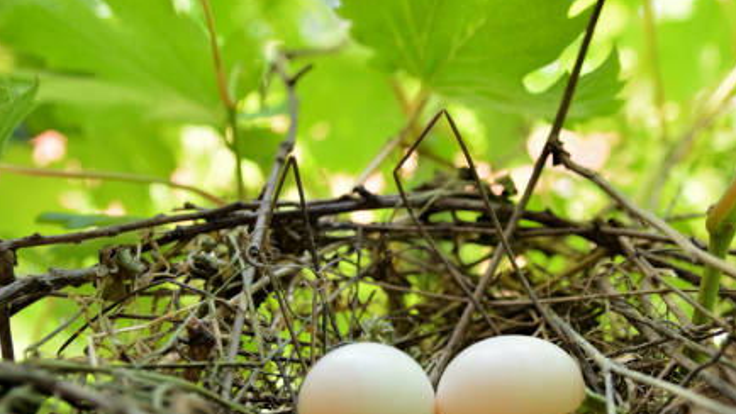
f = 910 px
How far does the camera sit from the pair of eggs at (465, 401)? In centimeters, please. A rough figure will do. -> Estimated at 18 cm.
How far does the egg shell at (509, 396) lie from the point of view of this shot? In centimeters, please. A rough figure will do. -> 17 cm from the camera.
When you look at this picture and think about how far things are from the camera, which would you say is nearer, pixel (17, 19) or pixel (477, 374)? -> The closer one is pixel (477, 374).
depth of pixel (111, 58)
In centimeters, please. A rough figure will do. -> Maybe 25 cm.
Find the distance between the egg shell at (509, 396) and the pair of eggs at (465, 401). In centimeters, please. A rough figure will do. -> Best guess: 1 cm.
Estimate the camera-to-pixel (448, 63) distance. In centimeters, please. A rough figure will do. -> Maybe 23 cm.
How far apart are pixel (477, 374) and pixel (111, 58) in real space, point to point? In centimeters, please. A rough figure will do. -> roughly 15 cm
